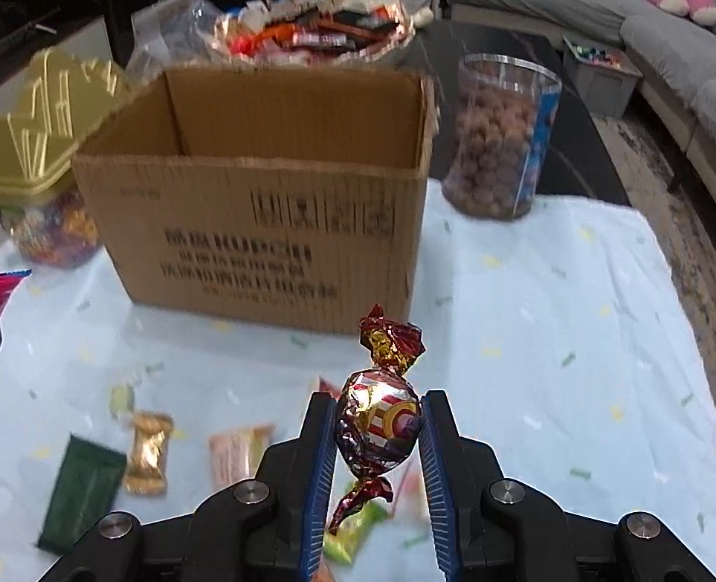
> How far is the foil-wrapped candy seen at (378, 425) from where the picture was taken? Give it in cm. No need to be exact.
The camera is 11 cm from the foil-wrapped candy seen at (378, 425).
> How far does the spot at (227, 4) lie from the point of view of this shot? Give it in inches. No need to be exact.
I'd estimate 75 in.
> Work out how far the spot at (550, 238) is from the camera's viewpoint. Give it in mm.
414 mm from the camera.
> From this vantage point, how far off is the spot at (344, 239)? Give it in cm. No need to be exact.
Estimated at 26 cm.
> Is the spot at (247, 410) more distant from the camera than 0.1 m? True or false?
True
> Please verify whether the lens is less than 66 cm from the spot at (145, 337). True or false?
True
